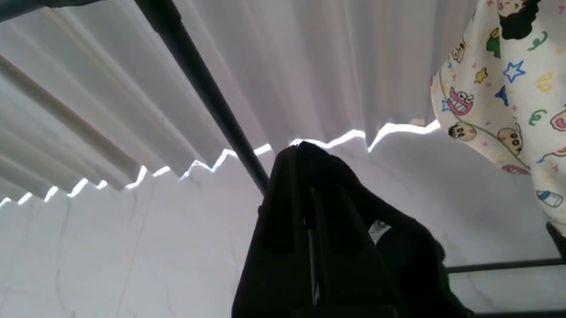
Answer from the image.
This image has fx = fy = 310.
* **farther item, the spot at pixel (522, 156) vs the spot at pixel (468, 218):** the spot at pixel (468, 218)
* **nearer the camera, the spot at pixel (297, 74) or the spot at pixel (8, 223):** the spot at pixel (297, 74)
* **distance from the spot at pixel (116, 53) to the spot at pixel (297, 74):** 23.0 inches
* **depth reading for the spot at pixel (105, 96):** 44.4 inches
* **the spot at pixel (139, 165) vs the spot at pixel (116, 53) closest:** the spot at pixel (116, 53)
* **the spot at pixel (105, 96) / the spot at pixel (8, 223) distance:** 48.5 inches
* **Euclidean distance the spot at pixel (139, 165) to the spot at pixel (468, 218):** 59.6 inches
